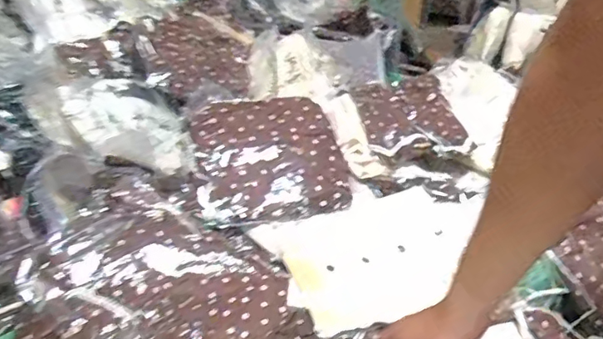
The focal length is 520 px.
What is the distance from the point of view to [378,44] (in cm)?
134.0

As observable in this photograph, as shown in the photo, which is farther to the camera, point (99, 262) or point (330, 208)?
point (330, 208)

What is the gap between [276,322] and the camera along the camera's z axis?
2.307 ft

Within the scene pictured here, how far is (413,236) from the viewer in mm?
835

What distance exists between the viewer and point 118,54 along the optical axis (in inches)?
46.13

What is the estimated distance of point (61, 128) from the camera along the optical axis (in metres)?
0.99

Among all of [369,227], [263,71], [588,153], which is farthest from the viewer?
[263,71]

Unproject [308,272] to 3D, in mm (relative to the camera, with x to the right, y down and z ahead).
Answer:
(11, 154, 789)

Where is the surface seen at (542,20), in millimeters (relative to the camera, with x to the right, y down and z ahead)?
(538, -332, 1169)

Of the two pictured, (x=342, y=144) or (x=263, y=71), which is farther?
(x=263, y=71)

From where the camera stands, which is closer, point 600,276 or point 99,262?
point 99,262

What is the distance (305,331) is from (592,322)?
517 millimetres

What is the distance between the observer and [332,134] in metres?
0.93

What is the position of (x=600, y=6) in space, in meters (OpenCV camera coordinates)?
(0.192, -0.104, 0.336)

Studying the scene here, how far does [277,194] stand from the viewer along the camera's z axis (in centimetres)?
85.2

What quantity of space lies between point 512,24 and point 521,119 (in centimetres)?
92.0

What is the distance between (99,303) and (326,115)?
1.617 feet

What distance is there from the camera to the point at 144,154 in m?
0.96

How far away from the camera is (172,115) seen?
106.9 centimetres

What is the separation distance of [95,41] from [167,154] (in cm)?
41.6

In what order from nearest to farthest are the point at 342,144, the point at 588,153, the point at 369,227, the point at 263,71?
the point at 588,153 → the point at 369,227 → the point at 342,144 → the point at 263,71

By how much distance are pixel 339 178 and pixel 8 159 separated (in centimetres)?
63.6

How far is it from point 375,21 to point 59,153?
1.09 metres
